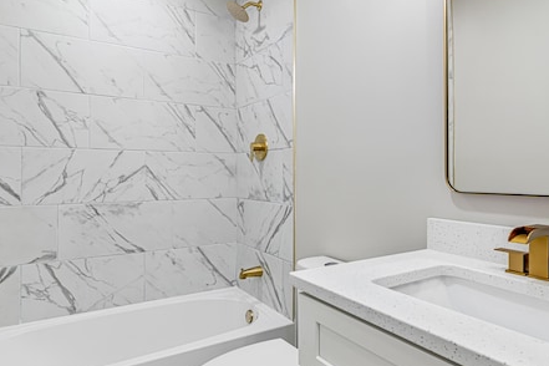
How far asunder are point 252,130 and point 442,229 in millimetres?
1505

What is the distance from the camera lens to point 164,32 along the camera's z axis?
2361 mm

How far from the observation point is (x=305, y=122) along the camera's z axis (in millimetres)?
1942

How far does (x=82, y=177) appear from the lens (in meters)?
2.16

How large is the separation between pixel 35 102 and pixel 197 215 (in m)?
1.11

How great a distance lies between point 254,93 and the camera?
240 centimetres

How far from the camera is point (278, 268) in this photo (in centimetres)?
220

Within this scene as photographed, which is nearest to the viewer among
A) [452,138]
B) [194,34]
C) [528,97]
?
[528,97]

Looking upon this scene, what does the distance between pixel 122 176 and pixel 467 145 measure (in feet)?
6.14

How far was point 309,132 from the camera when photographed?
191 cm

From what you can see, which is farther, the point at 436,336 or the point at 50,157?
the point at 50,157

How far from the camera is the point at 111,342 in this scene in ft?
7.10

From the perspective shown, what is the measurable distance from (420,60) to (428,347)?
1.03m

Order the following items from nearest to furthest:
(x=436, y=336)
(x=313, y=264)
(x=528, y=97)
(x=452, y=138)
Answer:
(x=436, y=336) → (x=528, y=97) → (x=452, y=138) → (x=313, y=264)

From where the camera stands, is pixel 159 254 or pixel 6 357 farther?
pixel 159 254

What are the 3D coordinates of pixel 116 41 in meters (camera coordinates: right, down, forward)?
(-0.93, -0.83, 2.22)

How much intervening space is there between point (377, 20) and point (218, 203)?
5.18ft

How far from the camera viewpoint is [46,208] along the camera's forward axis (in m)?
2.07

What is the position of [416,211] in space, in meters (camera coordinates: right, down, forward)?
(0.52, 0.10, 1.34)

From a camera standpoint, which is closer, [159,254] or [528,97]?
[528,97]

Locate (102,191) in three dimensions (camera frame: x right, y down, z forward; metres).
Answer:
(-0.99, 0.05, 2.21)

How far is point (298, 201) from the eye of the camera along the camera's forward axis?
202cm

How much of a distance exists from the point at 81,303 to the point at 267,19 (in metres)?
1.97
